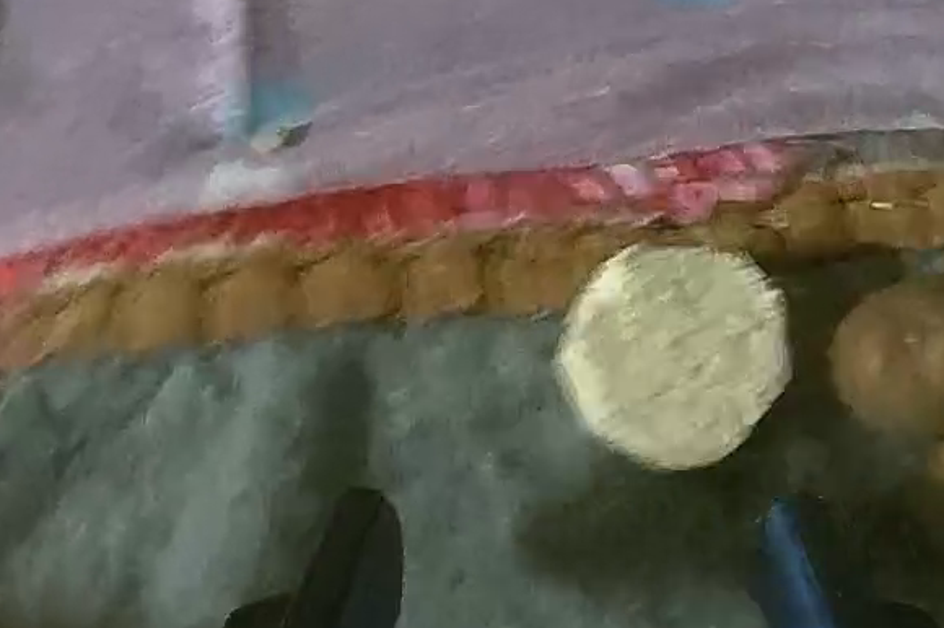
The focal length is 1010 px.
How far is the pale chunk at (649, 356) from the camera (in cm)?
13.8
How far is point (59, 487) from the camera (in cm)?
14.0
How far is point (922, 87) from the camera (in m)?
0.174
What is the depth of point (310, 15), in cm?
19.4
